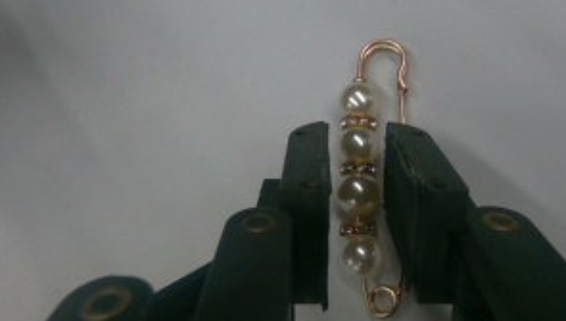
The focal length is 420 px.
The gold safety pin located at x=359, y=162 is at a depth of 3.7 inches.
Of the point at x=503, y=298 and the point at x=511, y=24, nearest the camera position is the point at x=503, y=298.
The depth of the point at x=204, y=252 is 5.1 inches.
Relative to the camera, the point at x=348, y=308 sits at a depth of 4.3 inches.
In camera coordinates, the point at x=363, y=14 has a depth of 5.0 inches.
